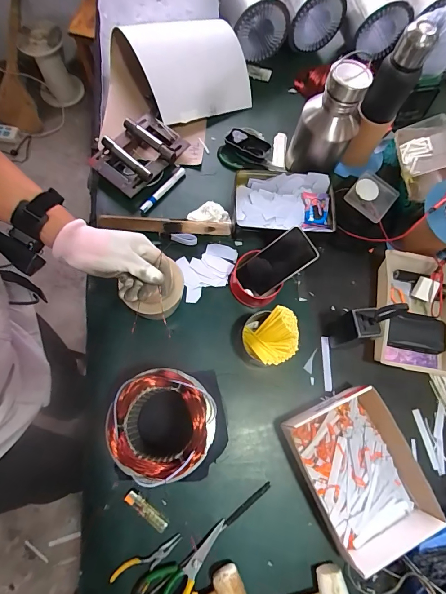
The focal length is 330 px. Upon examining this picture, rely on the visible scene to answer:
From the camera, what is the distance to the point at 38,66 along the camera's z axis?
1.707m

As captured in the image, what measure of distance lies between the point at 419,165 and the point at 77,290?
130.5cm

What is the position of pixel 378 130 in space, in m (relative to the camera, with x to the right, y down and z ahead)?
(0.343, -0.368, 0.738)

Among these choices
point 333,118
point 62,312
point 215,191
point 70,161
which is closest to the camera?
point 333,118

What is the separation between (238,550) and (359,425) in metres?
0.308

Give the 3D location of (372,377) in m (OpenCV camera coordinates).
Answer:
(0.309, 0.166, 0.693)

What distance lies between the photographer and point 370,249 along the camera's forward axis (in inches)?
30.51

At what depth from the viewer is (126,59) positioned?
85.6 centimetres

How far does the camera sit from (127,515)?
23.48 inches

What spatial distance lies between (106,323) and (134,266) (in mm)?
292

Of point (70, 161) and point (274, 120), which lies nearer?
point (274, 120)

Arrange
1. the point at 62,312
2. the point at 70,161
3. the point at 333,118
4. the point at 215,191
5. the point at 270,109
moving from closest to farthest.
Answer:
the point at 333,118 → the point at 215,191 → the point at 270,109 → the point at 62,312 → the point at 70,161

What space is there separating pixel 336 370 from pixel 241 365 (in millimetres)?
196

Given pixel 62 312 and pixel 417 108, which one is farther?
pixel 62 312

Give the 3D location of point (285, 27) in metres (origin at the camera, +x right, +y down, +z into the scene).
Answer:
(0.160, -0.694, 0.861)

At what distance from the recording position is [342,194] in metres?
0.773

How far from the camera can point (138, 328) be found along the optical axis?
0.693m

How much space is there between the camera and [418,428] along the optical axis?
2.203ft

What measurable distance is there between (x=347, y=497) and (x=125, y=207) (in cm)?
73.9

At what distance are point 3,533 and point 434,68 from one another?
6.479 ft

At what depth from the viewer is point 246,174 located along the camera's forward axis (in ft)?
2.466

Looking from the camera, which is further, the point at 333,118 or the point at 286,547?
the point at 333,118

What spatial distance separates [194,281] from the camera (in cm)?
72.0
